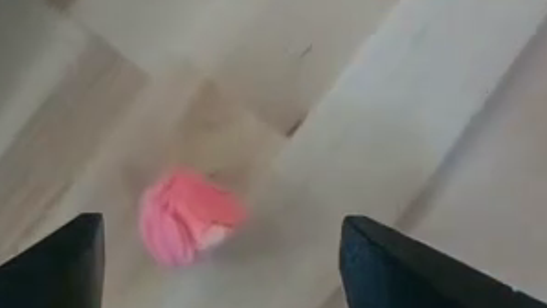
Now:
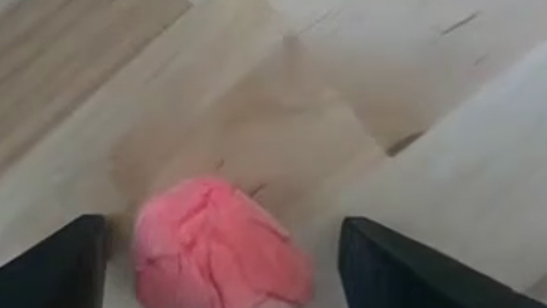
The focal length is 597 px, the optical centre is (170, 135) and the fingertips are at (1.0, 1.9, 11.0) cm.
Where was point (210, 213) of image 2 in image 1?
[176, 188]
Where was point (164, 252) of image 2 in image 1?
[155, 216]
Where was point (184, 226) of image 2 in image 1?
[162, 199]
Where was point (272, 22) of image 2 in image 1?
[196, 75]
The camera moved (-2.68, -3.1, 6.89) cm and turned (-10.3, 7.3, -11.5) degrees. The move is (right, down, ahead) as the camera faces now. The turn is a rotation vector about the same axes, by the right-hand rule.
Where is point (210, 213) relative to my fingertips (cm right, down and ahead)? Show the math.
In image 1: (176, 188)
Lens distortion: small
Corrected for the turn = (176, 188) rotated by (10.3, -7.3, 11.5) degrees = (100, 73)
Parallax in y = 73 - 213 = -140 px
Pixels from centre = 73 - 135 = -62 px
Depth = (focal length * move down - pixels from centre * move ahead) / parallax = (597 * (-3.1) - (-62) * 6.89) / (-140) = (-1850.7 - (-427.18)) / (-140) = -1423.52 / (-140) = 10.2 cm
Right of the camera = (x - centre x) * depth / focal length = (210 - 170) * 10.2 / 597 = 0.7 cm
Down from the camera = (y - centre y) * depth / focal length = (213 - 135) * 10.2 / 597 = 1.3 cm
From the fingertips = (right, down, depth) - fingertips = (0.7, 1.3, 10.2) - (1.0, 1.9, 11.0) = (-0.3, -0.6, -0.8) cm
Between the fingers? yes
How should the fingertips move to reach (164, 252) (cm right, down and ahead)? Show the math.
In image 1: (155, 216)
Lens distortion: small
Corrected for the turn = (155, 216) rotated by (10.3, -7.3, 11.5) degrees = (74, 97)
Parallax in y = 97 - 252 = -155 px
Pixels from centre = 97 - 135 = -38 px
Depth = (focal length * move down - pixels from centre * move ahead) / parallax = (597 * (-3.1) - (-38) * 6.89) / (-155) = (-1850.7 - (-261.82)) / (-155) = -1588.88 / (-155) = 10.3 cm
Right of the camera = (x - centre x) * depth / focal length = (164 - 170) * 10.3 / 597 = -0.1 cm
Down from the camera = (y - centre y) * depth / focal length = (252 - 135) * 10.3 / 597 = 2.0 cm
From the fingertips = (right, down, depth) - fingertips = (-0.1, 2.0, 10.3) - (1.0, 1.9, 11.0) = (-1.1, 0.1, -0.7) cm
Between the fingers? yes
